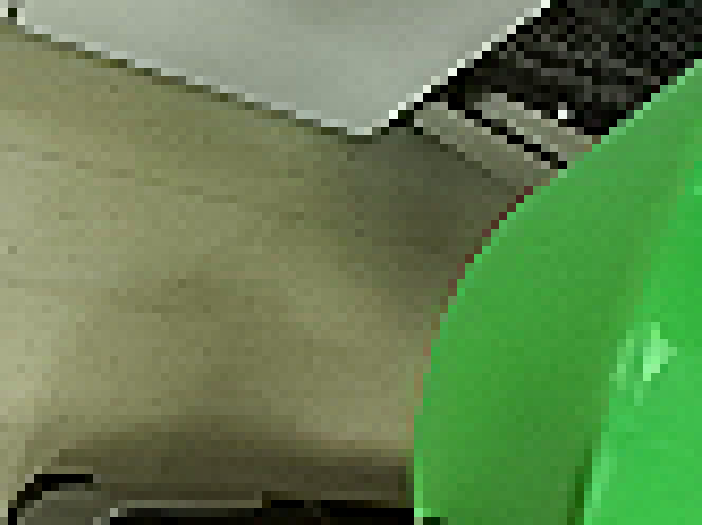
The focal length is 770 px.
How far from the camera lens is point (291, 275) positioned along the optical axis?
1029 millimetres

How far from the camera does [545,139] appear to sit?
79.0 centimetres

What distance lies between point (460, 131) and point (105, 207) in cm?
43.2

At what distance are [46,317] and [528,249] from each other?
80.6cm

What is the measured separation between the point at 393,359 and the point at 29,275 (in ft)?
1.620

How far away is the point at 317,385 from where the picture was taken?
100.8 centimetres

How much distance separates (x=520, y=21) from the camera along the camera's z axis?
80.2 cm

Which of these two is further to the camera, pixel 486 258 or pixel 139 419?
pixel 139 419

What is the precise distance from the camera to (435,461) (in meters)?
0.143

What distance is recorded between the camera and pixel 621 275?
106mm

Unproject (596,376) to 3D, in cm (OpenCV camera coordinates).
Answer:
(3.3, 1.5, 10.6)

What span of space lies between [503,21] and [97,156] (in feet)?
1.646

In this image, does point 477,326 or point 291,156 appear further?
point 291,156

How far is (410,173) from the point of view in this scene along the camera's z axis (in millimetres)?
1184

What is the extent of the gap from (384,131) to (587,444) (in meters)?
1.099

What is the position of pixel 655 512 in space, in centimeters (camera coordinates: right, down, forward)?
(7.1, 5.8, 18.5)

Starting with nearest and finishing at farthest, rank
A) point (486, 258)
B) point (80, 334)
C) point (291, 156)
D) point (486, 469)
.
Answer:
point (486, 469)
point (486, 258)
point (80, 334)
point (291, 156)

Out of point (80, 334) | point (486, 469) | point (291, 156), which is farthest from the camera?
point (291, 156)

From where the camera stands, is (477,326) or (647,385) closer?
(477,326)

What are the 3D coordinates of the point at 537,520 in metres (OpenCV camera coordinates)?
(0.026, 0.036, 0.110)

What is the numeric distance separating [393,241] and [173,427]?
0.424m

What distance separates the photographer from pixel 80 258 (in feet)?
2.902

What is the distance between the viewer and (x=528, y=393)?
12.0 centimetres
